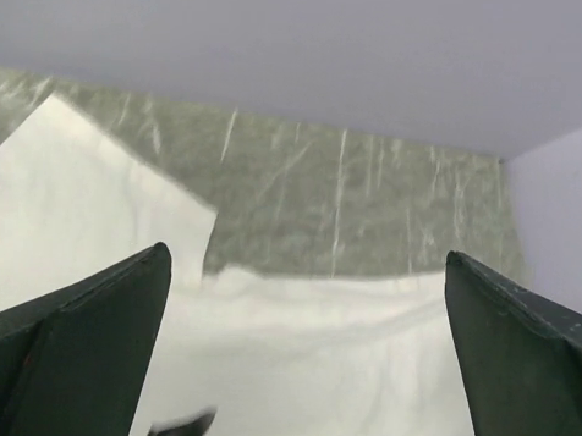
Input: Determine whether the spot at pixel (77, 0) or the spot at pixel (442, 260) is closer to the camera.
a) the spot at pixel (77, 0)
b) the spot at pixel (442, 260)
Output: a
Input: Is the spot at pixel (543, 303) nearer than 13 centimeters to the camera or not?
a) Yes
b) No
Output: a
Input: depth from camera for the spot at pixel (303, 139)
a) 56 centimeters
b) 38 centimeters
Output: a
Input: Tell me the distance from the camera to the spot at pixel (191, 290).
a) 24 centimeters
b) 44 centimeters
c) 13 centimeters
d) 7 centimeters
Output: b
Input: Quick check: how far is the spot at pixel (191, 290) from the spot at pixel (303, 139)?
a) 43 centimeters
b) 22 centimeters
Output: b
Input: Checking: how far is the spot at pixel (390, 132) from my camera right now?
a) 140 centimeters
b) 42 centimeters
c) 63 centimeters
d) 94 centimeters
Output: c
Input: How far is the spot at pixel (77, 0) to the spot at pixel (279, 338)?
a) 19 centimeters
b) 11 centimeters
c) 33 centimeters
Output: c
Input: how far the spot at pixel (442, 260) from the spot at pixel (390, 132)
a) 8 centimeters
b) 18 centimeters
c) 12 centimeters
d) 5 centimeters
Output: b
